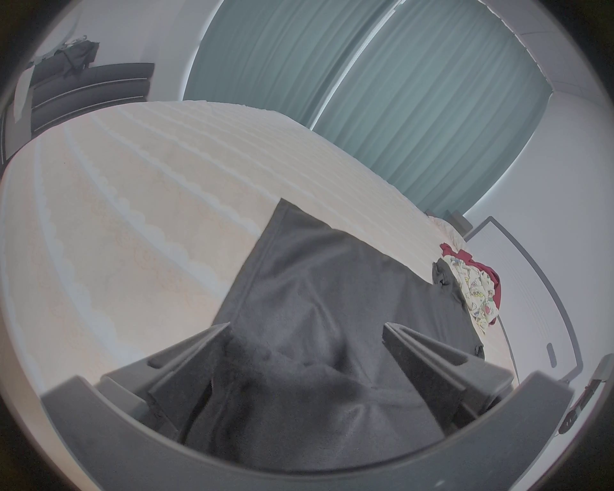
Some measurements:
distance from camera to pixel (x=292, y=370)? Use a full sentence. The distance from the camera to pixel (x=292, y=370) comes out to 100 mm.
Which has the larger depth value, pixel (x=450, y=262) or pixel (x=424, y=215)? Use a full sentence. Comparing pixel (x=450, y=262) with pixel (x=424, y=215), the object at greater depth is pixel (x=424, y=215).
Find the depth of pixel (x=352, y=167). Use a full sentence. Measured from the camera, pixel (x=352, y=167) is 773 mm away.
the depth at pixel (x=206, y=253)? Use a full sentence. The camera sees pixel (x=206, y=253) at a depth of 129 mm.
how far past pixel (x=271, y=368) is pixel (x=318, y=238), depth-wise
Use a full sentence. How much farther pixel (x=318, y=238) is than pixel (x=271, y=368) from the camera: 115 mm.
Find the distance between pixel (x=352, y=167) and pixel (x=206, y=253). Use a full sentence. Pixel (x=352, y=167) and pixel (x=206, y=253) sit about 823 mm from each other.
